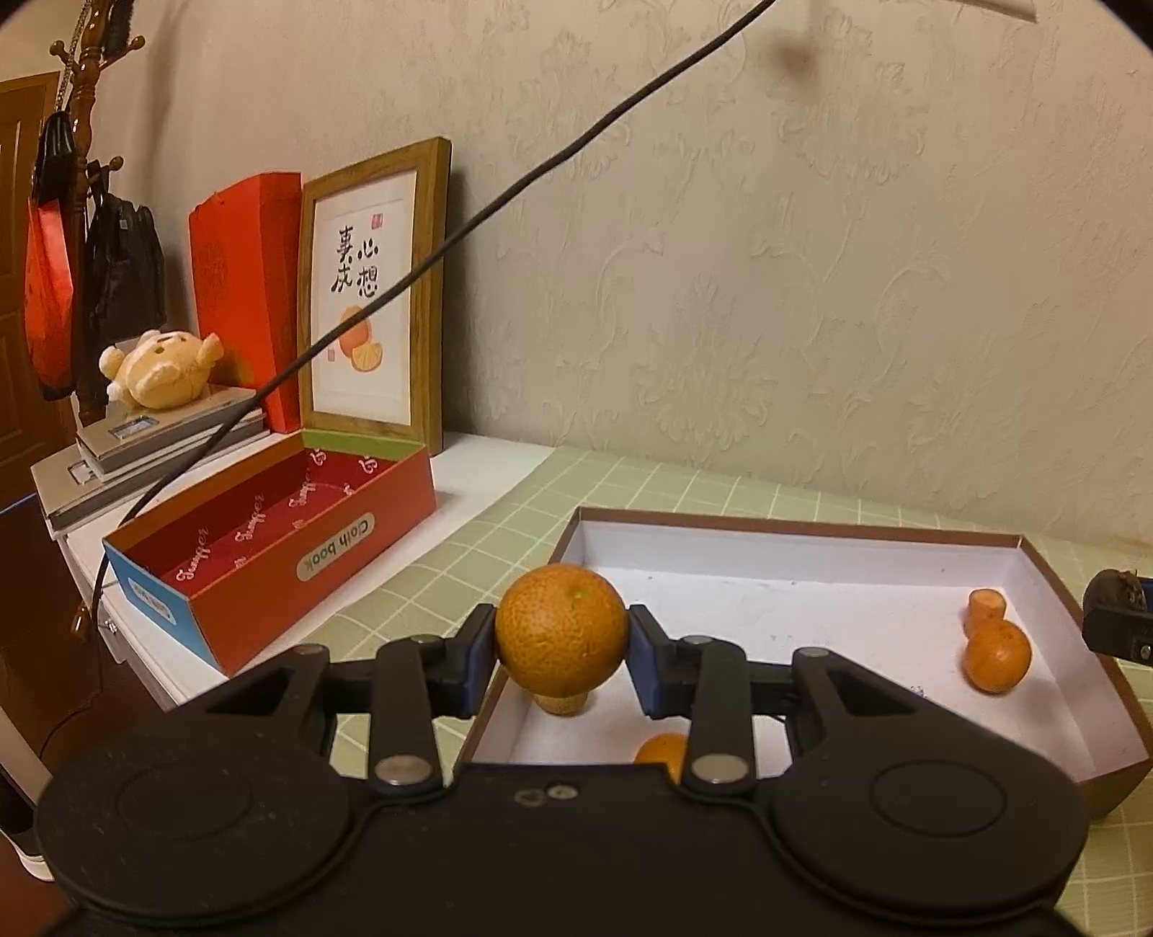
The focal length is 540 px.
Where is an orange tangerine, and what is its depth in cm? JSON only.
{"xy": [561, 629], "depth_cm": 13.3}
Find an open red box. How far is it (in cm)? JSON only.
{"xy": [289, 548], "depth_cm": 30.7}
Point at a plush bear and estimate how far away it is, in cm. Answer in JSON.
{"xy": [163, 368], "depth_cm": 56.9}
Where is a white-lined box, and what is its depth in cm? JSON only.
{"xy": [793, 570], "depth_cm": 33.5}
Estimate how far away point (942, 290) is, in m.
0.353
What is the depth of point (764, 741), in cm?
22.3
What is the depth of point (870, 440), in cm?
43.6
